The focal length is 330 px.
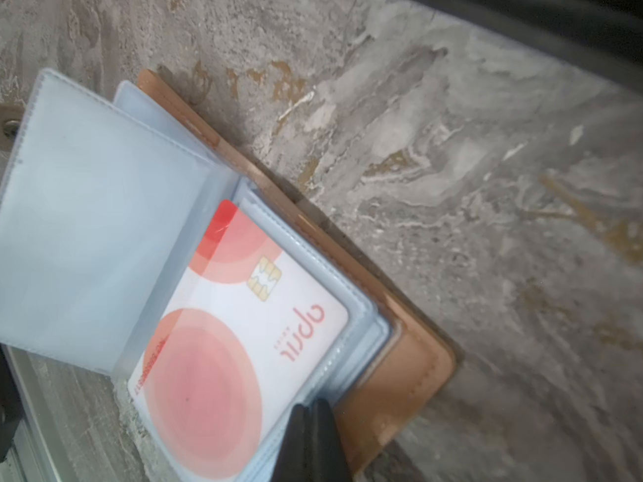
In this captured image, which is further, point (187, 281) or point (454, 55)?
point (187, 281)

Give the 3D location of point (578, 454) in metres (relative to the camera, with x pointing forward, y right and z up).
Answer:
(0.075, 0.056, -0.043)

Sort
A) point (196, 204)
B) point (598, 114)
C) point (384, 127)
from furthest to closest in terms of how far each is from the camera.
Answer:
point (196, 204), point (384, 127), point (598, 114)

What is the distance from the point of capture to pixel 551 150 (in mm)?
77

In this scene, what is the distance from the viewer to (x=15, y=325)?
0.112 metres

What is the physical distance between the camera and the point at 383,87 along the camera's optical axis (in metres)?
0.095

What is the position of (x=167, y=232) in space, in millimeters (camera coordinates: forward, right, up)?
(117, -56, 3)

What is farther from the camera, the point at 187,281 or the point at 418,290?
the point at 187,281

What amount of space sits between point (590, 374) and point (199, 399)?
111mm

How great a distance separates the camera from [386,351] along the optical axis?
0.296 feet

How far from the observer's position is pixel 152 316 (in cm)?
12.7

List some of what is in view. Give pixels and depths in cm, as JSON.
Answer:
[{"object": "lifted empty sleeve", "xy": [85, 228], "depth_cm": 10.9}]

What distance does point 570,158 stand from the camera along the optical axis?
7.5 cm

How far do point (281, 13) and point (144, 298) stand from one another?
11.0 centimetres

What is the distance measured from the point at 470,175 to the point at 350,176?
0.109ft

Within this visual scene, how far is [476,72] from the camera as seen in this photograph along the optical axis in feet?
0.274

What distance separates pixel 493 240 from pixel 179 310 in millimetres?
104

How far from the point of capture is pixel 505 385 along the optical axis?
0.268 feet
